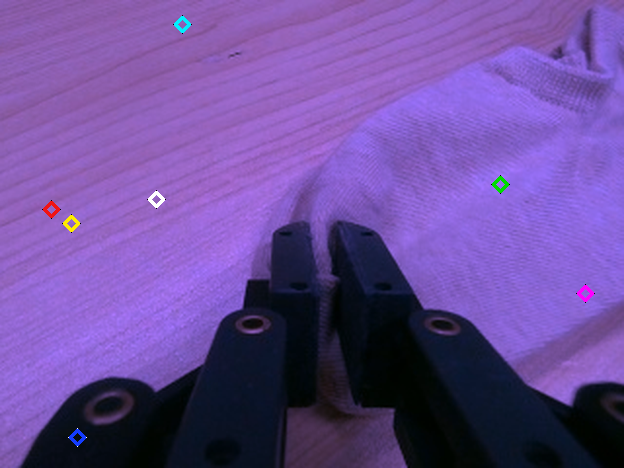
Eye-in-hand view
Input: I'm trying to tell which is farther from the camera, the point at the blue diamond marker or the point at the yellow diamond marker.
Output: The point at the yellow diamond marker, it's more distant.
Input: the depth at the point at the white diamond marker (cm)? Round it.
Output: About 13 centimeters from the camera.
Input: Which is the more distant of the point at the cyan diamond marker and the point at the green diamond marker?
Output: It's the point at the cyan diamond marker.
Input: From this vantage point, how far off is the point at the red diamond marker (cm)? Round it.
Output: The point at the red diamond marker sits about 12 centimeters away.
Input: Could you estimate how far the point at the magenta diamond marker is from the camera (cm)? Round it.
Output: Roughly 10 centimeters from the viewpoint.
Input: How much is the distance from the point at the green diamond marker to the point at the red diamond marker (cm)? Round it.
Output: The distance is about 13 centimeters.
